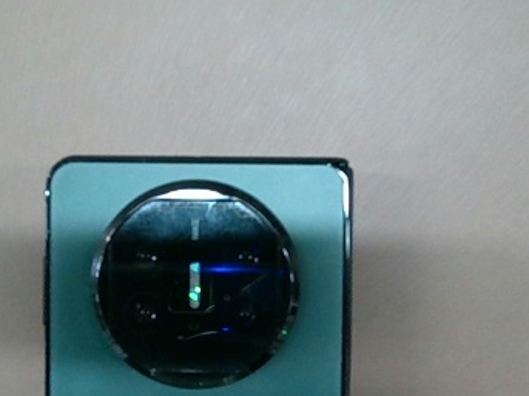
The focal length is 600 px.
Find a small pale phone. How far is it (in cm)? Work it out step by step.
Location: (199, 271)
Edge pixels: (47, 385), (346, 385)
Size in the image = 346 - 47 = 299 px
Physical size: about 6.7 cm
Distance = focal length * physical size / size in the image = 600 * 6.7 / 299 = 13.4 cm
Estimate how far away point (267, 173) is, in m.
0.130
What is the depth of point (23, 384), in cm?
16.2
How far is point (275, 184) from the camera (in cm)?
13.0
